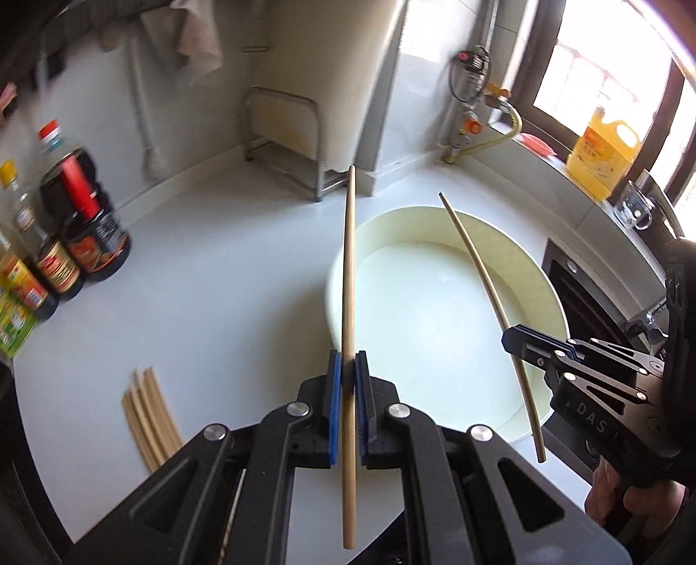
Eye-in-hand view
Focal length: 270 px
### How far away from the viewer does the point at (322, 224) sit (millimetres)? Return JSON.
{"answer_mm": 392}

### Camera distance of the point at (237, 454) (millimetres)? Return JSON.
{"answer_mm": 59}

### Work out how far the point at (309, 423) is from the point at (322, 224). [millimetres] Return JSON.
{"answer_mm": 350}

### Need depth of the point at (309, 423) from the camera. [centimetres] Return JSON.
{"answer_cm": 7}

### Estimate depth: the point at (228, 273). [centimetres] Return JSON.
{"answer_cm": 32}

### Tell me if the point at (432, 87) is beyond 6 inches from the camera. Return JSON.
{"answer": true}

